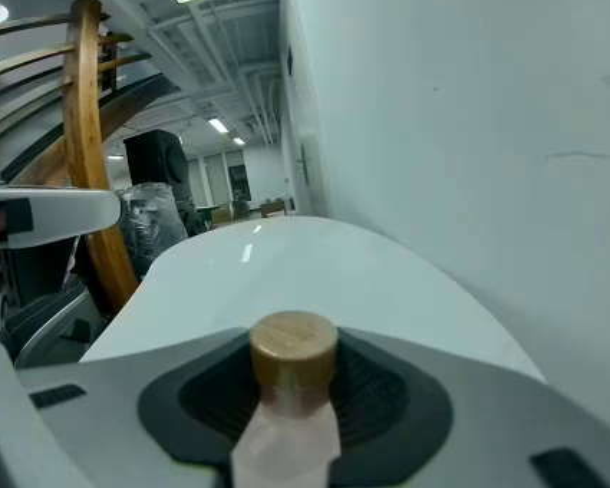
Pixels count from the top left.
[request] I need to know if point [273, 149] is closer than 2000 millimetres to the camera. Return a boolean.
[reply] false
[request] What distance is there between point [462, 85] and point [247, 71]?
[reply] approximately 2267 millimetres
[request] how far apart point [488, 147] and point [323, 114]
[reply] approximately 644 millimetres
